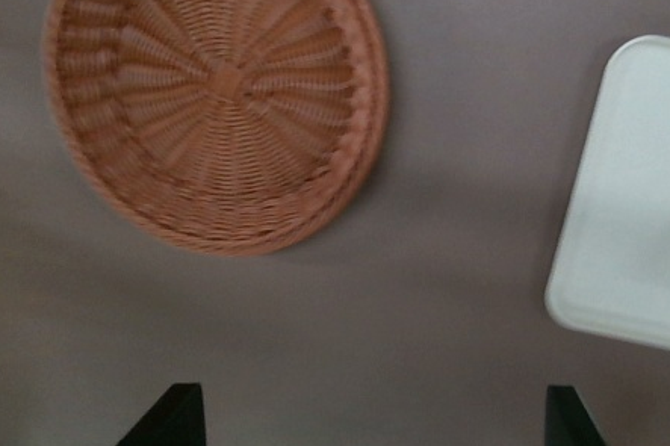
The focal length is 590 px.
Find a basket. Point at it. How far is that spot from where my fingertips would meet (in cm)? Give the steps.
Where the fingertips would meet: pixel (379, 393), depth ≈ 16.3 cm
Basket: pixel (218, 73), depth ≈ 51.6 cm
Ahead = object depth − fingertip depth = 51.6 − 16.3 = 35.3 cm
Right of the fingertips ≈ -16.8 cm
Down from the fingertips ≈ -16.9 cm
Distance = √(ahead² + right² + down²) = √(35.3² + (-16.8)² + (-16.9)²) = 42.6 cm
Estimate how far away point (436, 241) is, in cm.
54.7
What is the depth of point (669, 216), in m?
0.519
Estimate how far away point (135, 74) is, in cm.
52.6
